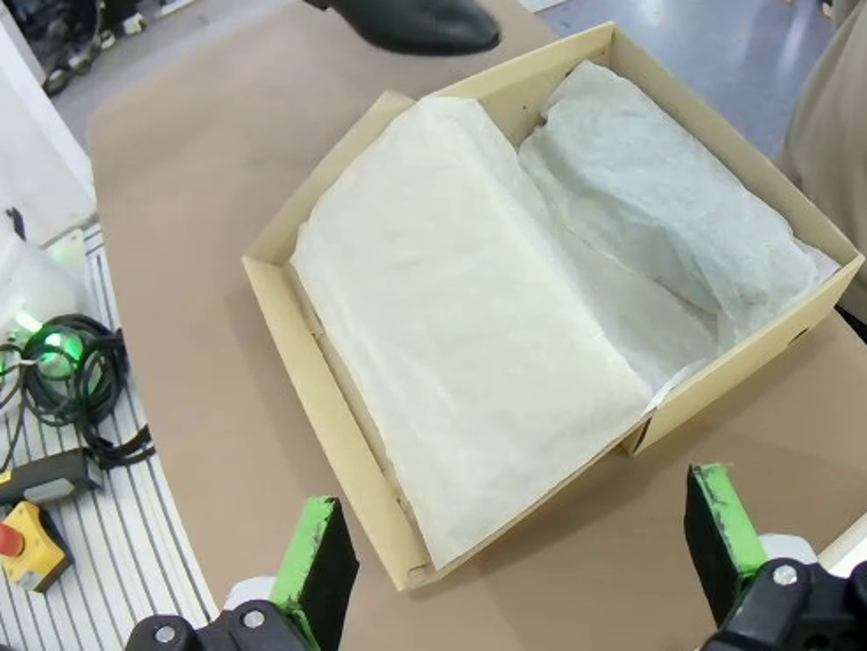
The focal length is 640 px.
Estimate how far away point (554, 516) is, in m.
0.466
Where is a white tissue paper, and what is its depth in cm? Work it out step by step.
Location: (628, 179)
Edge pixels: (622, 264), (715, 157)
Size in pixels = √((715 − 622)² + (264 − 157)²) = 142 px
Real size ≈ 11.9 cm
Distance = focal length × real size ÷ size in pixels = 640 × 11.9 ÷ 142 = 53.6 cm
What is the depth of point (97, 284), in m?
0.702
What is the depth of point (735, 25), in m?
1.836
